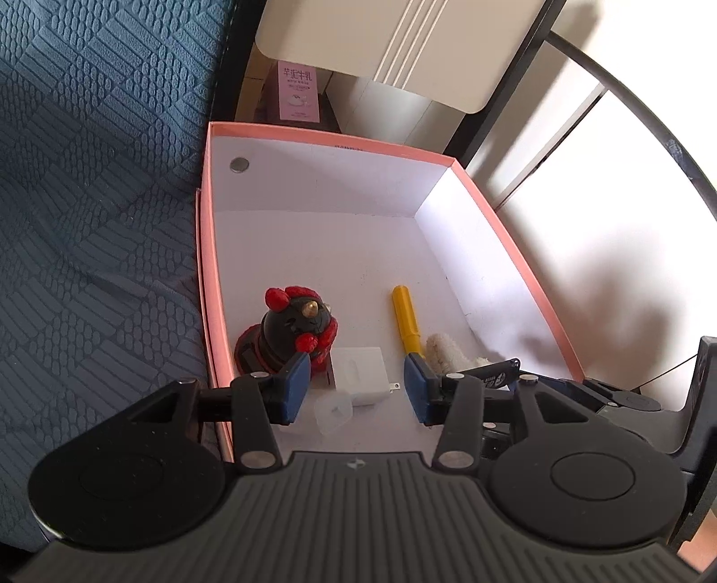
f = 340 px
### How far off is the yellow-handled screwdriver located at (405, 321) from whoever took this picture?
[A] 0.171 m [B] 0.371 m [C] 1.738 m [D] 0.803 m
[B]

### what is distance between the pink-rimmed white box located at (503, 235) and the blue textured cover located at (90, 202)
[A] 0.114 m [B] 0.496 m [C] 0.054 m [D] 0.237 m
[B]

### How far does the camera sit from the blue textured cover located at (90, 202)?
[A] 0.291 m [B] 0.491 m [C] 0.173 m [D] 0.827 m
[A]

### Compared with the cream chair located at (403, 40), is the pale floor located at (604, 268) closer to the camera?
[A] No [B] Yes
[A]

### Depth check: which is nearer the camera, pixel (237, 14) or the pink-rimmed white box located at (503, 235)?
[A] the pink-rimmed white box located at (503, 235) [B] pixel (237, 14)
[B]

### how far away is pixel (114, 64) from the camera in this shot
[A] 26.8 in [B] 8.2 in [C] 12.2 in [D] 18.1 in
[B]

